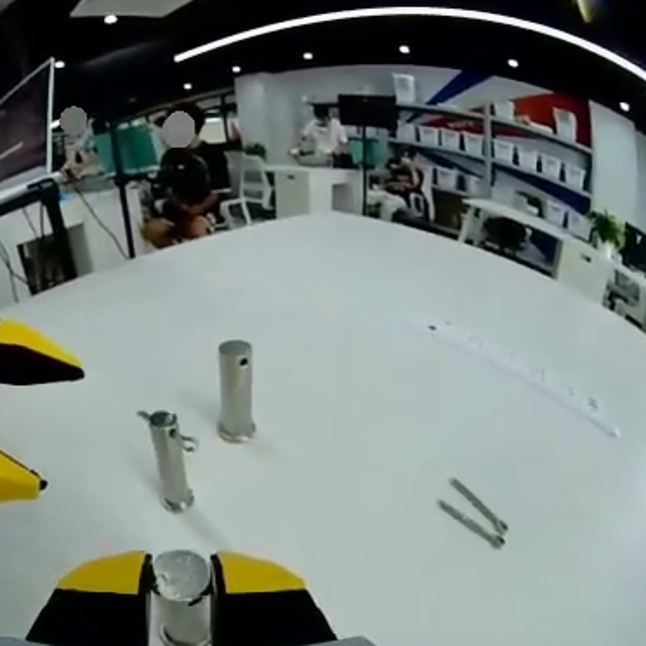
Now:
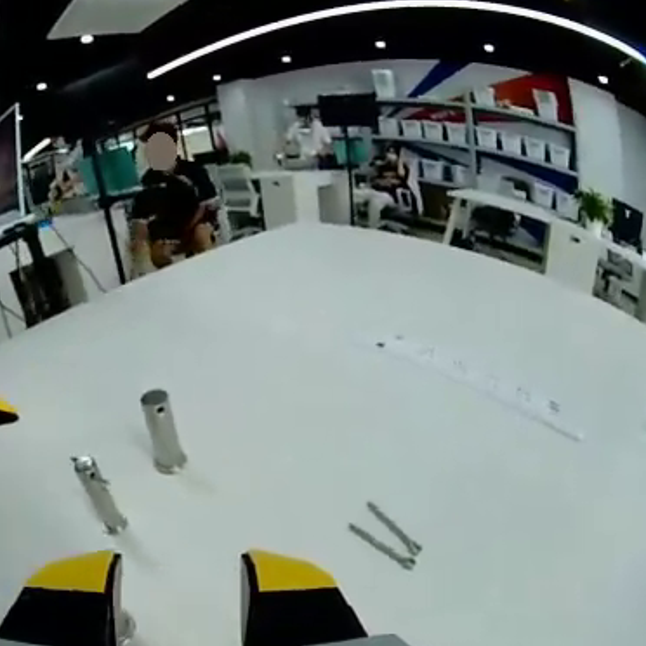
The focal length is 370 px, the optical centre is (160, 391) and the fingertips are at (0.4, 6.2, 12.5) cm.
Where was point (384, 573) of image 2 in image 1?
[473, 551]
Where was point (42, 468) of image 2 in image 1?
[90, 439]
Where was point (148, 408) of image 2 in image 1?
[227, 360]
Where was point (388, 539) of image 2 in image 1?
[475, 516]
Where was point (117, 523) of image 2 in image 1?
[182, 499]
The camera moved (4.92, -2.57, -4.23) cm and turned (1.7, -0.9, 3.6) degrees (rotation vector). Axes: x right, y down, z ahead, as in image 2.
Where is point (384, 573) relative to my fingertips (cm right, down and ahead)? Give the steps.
Same point in image 1: (473, 551)
Lens distortion: too large to triangulate
Depth by eye ≈ 17.1 cm
Right of the camera ≈ 13.3 cm
Down from the camera ≈ 10.8 cm
Offset = (right, down, depth) - fingertips = (13.3, 10.8, 17.1) - (0.4, 6.2, 12.5) = (12.9, 4.6, 4.6) cm
Would closing now pinch that exact spot? no
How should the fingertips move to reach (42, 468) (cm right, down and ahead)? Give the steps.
Same point in image 1: (90, 439)
Lens distortion: too large to triangulate
Depth by eye ≈ 31.2 cm
Right of the camera ≈ -10.5 cm
Down from the camera ≈ 6.8 cm
Offset = (right, down, depth) - fingertips = (-10.5, 6.8, 31.2) - (0.4, 6.2, 12.5) = (-10.9, 0.6, 18.7) cm
Would closing now pinch that exact spot? no
